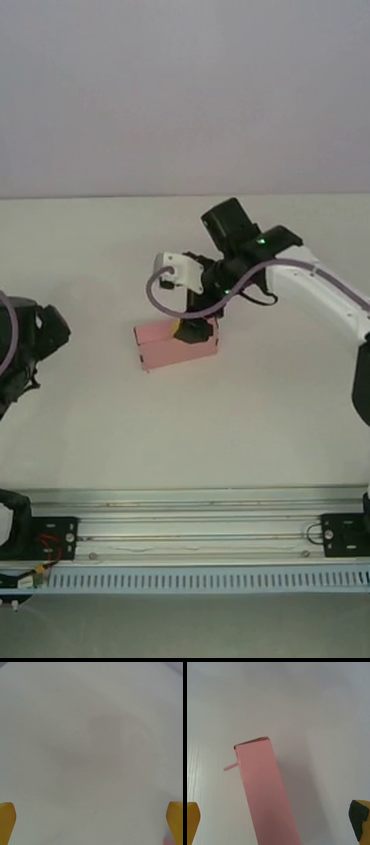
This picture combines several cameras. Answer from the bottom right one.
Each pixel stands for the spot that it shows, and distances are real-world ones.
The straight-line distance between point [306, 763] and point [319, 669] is 0.220 m.
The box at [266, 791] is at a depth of 0.142 m.
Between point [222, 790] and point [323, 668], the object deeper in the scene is point [323, 668].
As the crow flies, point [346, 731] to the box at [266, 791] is 0.222 m.
